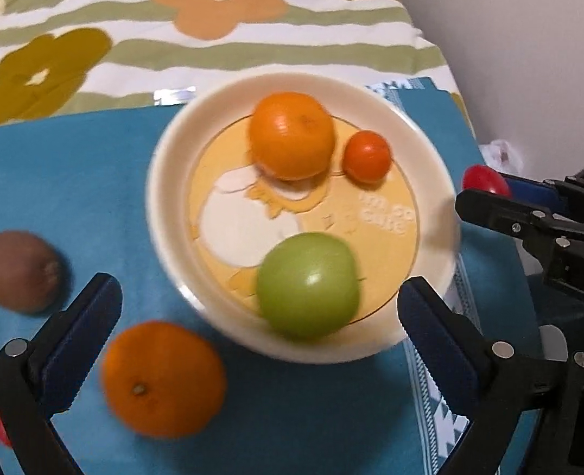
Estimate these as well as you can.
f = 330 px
the cream plate at column 166, row 198 → the red tomato-like fruit at column 486, row 182 length (cm): 18.1
Distance (the small mandarin at column 367, row 156, point column 496, row 323) (cm): 17.1
less depth (the blue cloth at column 291, row 458 vs the small mandarin at column 367, row 156): blue cloth
Distance (the brown kiwi at column 17, row 271, point column 255, row 180) (cm): 16.0
